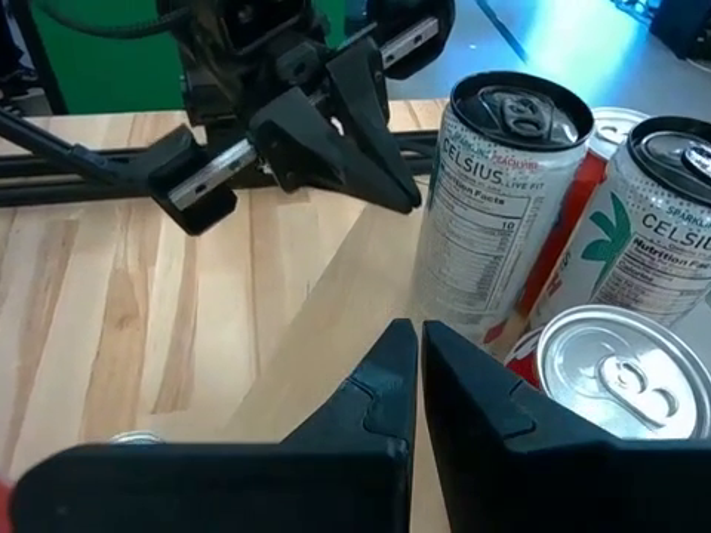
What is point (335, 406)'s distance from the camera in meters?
0.067

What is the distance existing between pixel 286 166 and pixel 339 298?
100 mm

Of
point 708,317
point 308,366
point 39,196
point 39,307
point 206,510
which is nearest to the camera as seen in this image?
point 206,510

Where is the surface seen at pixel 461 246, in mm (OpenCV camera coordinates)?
(44, -8, 199)

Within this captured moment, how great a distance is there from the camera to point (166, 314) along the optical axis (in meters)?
0.473

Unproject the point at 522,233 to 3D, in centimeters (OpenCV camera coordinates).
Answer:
(6.6, -1.3, 18.5)

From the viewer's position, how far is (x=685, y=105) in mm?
2502

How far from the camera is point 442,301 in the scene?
0.233 meters

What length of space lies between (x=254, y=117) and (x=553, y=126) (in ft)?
0.419

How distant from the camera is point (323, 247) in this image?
53.8cm

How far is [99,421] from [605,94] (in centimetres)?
285.1

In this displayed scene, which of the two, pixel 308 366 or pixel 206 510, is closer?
pixel 206 510

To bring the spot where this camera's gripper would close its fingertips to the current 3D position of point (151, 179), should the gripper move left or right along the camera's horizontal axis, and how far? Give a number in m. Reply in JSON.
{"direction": "left", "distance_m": 0.107}

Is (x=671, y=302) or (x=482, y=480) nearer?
(x=482, y=480)

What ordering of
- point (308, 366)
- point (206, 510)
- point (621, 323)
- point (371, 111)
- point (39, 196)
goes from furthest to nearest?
point (39, 196) → point (308, 366) → point (371, 111) → point (621, 323) → point (206, 510)

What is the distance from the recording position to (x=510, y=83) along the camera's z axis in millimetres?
186

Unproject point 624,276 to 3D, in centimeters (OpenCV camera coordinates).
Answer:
(10.0, 0.4, 17.3)

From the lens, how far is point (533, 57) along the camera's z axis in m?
2.782

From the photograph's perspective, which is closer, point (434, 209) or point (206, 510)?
point (206, 510)

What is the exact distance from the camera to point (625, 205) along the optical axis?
161mm

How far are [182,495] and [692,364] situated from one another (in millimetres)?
157

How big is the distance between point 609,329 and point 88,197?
0.589m

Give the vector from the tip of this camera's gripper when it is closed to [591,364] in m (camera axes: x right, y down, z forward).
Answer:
(0.054, 0.012, 0.032)

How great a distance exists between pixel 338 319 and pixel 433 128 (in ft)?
1.591

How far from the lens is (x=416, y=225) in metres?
0.356

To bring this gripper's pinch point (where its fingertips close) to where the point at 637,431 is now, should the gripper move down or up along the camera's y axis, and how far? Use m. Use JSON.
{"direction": "down", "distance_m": 0.028}

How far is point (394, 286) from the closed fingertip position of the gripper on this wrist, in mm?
208
